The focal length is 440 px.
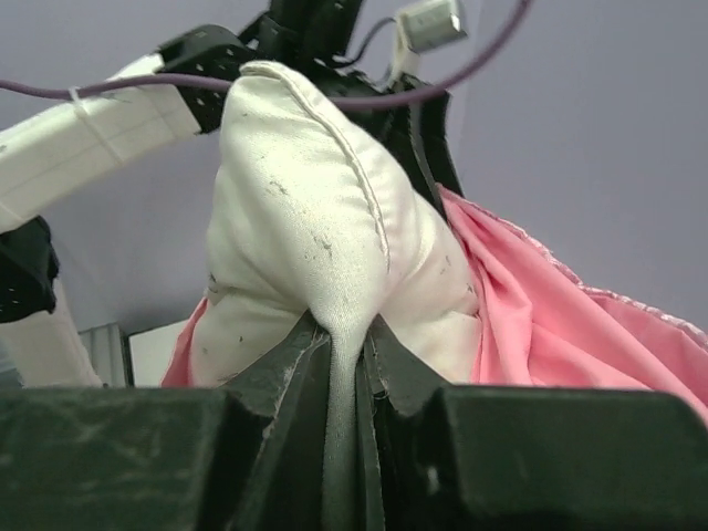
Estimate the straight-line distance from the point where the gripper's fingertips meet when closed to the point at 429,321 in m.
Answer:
0.037

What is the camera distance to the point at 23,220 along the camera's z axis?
38.7cm

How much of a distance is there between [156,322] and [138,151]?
1.786 feet

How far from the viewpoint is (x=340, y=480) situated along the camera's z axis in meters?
0.097

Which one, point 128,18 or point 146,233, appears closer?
point 128,18

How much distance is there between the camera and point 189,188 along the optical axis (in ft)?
2.361

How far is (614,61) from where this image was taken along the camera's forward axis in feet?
1.933

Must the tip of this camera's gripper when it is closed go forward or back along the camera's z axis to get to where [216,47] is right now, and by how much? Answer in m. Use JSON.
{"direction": "forward", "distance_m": 0.208}

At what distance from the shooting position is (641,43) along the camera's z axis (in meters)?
0.555

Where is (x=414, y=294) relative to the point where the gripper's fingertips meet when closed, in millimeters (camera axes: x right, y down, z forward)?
(25, -7, 4)

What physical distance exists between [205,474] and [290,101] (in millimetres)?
143

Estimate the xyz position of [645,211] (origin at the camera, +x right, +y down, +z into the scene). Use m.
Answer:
(0.426, -0.073, 0.623)

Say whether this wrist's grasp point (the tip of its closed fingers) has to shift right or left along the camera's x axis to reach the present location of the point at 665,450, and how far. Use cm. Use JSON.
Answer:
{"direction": "right", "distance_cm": 2.5}

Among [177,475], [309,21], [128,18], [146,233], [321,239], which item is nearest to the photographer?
[177,475]

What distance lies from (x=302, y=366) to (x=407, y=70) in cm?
30.6

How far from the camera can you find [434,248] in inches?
6.23

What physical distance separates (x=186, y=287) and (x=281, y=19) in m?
0.594

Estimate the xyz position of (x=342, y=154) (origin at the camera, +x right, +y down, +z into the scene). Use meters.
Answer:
(-0.003, -0.036, 0.144)

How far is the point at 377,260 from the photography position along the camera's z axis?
0.127 metres

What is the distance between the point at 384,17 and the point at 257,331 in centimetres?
68.3

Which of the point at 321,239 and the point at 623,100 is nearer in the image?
the point at 321,239

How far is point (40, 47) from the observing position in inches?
20.70

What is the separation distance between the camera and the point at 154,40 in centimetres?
56.2

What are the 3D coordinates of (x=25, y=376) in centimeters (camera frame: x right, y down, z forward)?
(-32.8, 11.5, 43.3)

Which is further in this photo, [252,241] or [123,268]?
[123,268]

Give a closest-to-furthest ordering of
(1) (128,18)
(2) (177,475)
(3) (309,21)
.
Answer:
1. (2) (177,475)
2. (3) (309,21)
3. (1) (128,18)

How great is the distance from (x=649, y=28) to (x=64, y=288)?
3.098 feet
